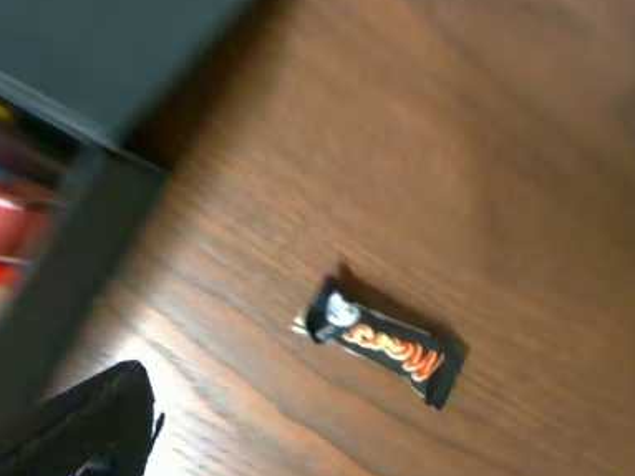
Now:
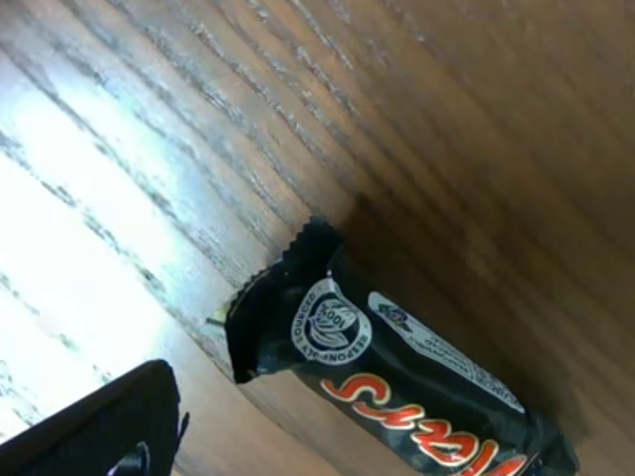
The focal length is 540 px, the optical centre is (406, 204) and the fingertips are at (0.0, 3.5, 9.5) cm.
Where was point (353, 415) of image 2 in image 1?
[358, 348]
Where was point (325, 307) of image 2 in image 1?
[338, 305]
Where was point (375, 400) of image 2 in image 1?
[366, 335]
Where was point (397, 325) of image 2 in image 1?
[368, 310]
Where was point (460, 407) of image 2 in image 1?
[400, 332]
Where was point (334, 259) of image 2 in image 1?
[335, 289]
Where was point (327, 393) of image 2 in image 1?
[345, 340]
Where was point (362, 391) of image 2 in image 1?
[359, 333]
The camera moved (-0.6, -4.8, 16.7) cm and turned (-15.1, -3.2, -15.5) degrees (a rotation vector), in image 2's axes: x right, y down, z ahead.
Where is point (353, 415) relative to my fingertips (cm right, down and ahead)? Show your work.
Same point in image 1: (358, 348)
Lens distortion: small
With the camera's turn undone = (358, 348) rotated by (15.1, 3.2, 15.5) degrees = (373, 190)
Shift in y = 190 - 415 = -225 px
Pixels from centre = 190 - 204 = -14 px
Depth = (focal length × move down - pixels from centre × move ahead) / shift = (540 × (-4.8) - (-14) × 16.7) / (-225) = (-2592 - (-233.8)) / (-225) = -2358.2 / (-225) = 10.5 cm
Right of the camera = (x - centre x) × depth / focal length = (353 - 406) × 10.5 / 540 = -1.0 cm
Down from the camera = (y - centre y) × depth / focal length = (415 - 204) × 10.5 / 540 = 4.1 cm
From the fingertips = (right, down, depth) - fingertips = (-1.0, 4.1, 10.5) - (0.0, 3.5, 9.5) = (-1.0, 0.6, 1.0) cm
Between the fingers? maybe
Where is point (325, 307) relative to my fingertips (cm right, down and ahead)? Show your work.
Same point in image 1: (338, 305)
Lens distortion: small
With the camera's turn undone = (338, 305) rotated by (15.1, 3.2, 15.5) degrees = (364, 146)
Shift in y = 146 - 307 = -161 px
Pixels from centre = 146 - 204 = -58 px
Depth = (focal length × move down - pixels from centre × move ahead) / shift = (540 × (-4.8) - (-58) × 16.7) / (-161) = (-2592 - (-968.6)) / (-161) = -1623.4 / (-161) = 10.1 cm
Right of the camera = (x - centre x) × depth / focal length = (325 - 406) × 10.1 / 540 = -1.5 cm
Down from the camera = (y - centre y) × depth / focal length = (307 - 204) × 10.1 / 540 = 1.9 cm
From the fingertips = (right, down, depth) - fingertips = (-1.5, 1.9, 10.1) - (0.0, 3.5, 9.5) = (-1.5, -1.6, 0.6) cm
Between the fingers? maybe
